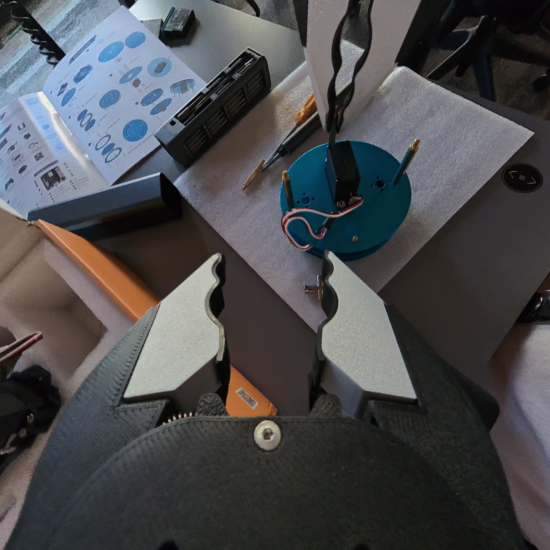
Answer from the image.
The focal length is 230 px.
Is it more than 95 millimetres from the camera to the small metal cross wrench near (316, 287)? Reply YES or NO. YES
Guess how far the black servo block near (345, 169) is from the lens. [millimetres] Measured from the camera, the black servo block near (345, 169) is 191 millimetres away.
Please tell me the depth of the open booklet near (98, 98) as seen from the camera. [millimetres] The open booklet near (98, 98) is at a depth of 368 millimetres.
What's the depth to pixel (56, 253)? [millimetres] Seen from the camera, pixel (56, 253) lies at a depth of 220 millimetres.
